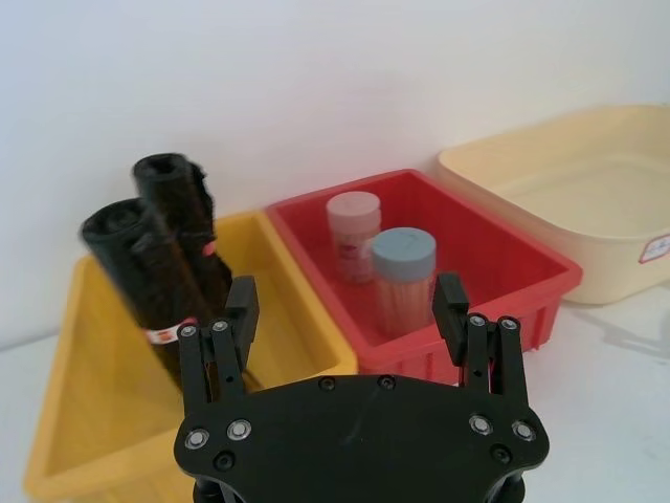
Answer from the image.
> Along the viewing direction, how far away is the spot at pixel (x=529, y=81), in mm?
534 mm
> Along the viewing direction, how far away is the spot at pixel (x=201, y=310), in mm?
268 mm
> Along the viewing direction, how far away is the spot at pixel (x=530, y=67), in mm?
526 mm
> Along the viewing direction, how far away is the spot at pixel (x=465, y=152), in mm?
528 mm
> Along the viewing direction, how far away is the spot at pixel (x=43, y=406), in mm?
247 mm
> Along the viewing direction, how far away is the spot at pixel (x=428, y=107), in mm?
476 mm
